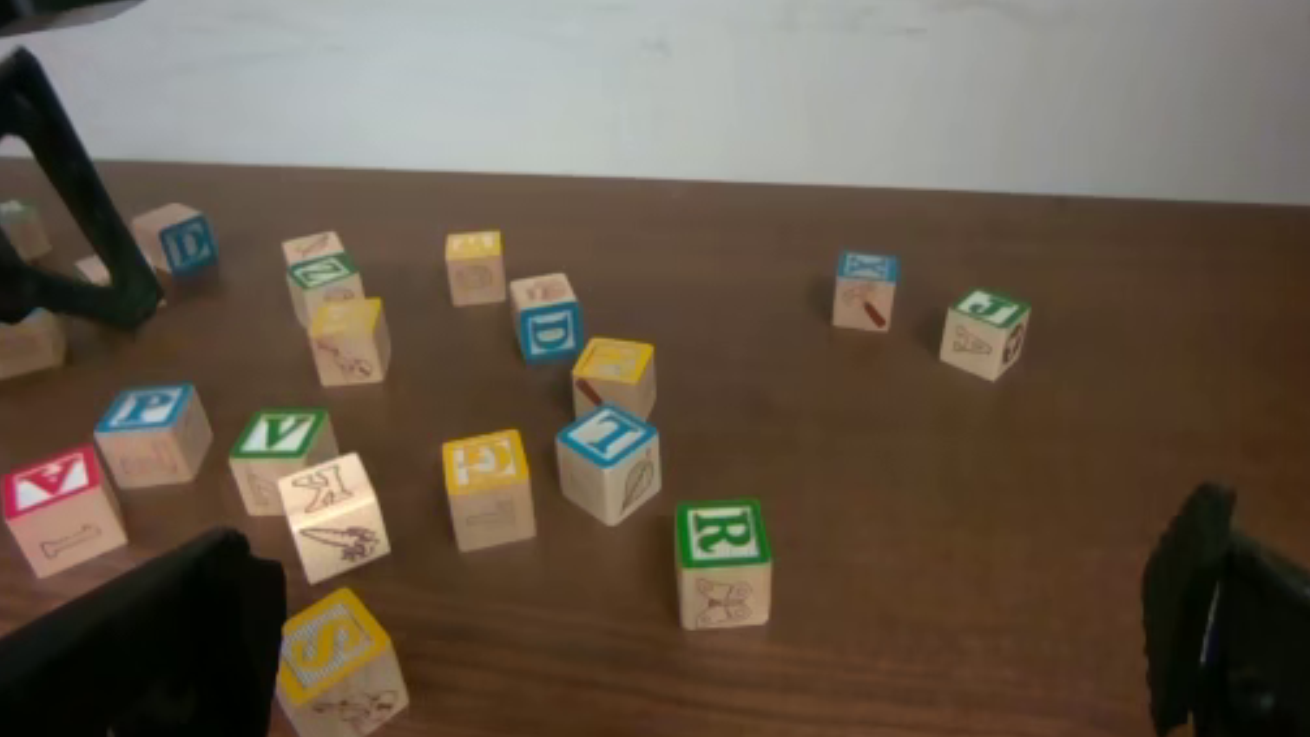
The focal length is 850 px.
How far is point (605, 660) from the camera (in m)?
0.28
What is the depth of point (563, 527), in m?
0.33
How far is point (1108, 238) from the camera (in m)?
0.56
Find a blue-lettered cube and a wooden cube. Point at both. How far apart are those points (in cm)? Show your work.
Blue-lettered cube: at (610, 444), depth ≈ 33.0 cm
Wooden cube: at (61, 506), depth ≈ 31.0 cm
Offset across the image ≈ 20.4 cm
Depth offset = 33.0 - 31.0 = 2.0 cm
Total distance = sqrt(offset across the image^2 + depth offset^2) = sqrt(20.4^2 + 2.0^2) = 20.5 cm
